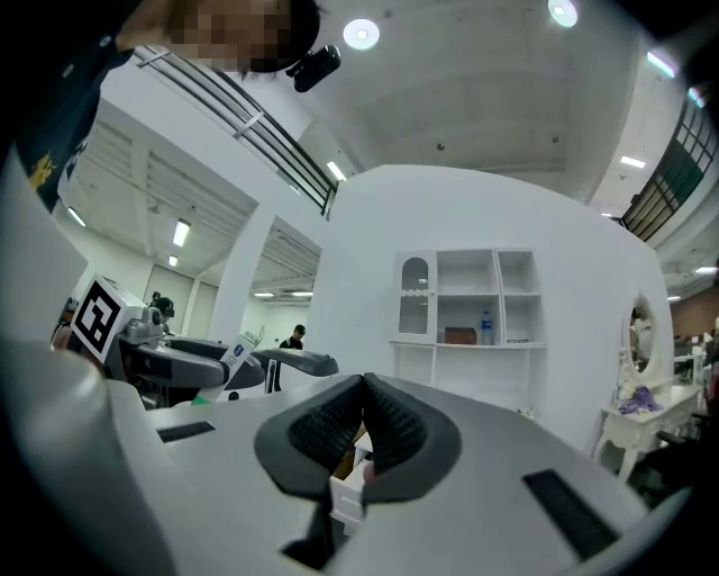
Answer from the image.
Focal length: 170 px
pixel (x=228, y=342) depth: 4ft
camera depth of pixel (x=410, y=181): 7ft
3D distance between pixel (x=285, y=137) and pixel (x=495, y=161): 19ft
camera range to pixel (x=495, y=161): 12ft
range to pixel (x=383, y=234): 6ft
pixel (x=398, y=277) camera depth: 4ft
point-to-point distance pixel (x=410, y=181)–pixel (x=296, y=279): 12ft
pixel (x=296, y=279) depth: 15ft
